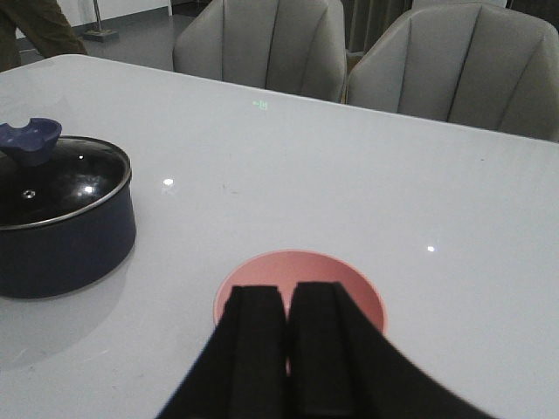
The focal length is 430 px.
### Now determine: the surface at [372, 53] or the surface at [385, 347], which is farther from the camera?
the surface at [372, 53]

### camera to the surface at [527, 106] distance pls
about 92.1cm

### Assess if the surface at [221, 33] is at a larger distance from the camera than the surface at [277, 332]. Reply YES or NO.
YES

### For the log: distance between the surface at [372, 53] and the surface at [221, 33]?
about 42.6cm

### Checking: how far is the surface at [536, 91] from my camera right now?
about 90.6cm

